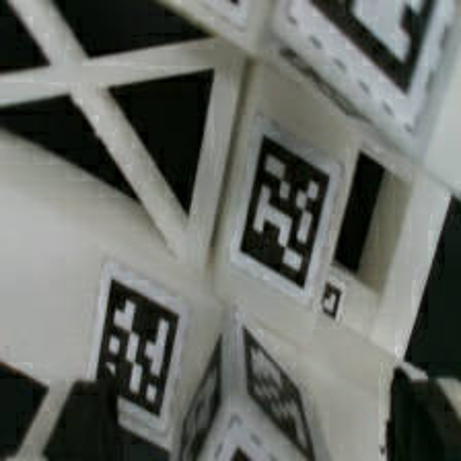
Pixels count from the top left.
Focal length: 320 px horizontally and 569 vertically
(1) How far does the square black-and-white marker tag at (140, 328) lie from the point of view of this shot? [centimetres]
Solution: about 9.7cm
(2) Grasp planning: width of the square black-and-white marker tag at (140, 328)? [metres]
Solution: about 0.026m
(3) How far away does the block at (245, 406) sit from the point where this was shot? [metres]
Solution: about 0.069m
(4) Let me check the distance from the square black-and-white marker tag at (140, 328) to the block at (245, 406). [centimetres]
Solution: about 4.1cm
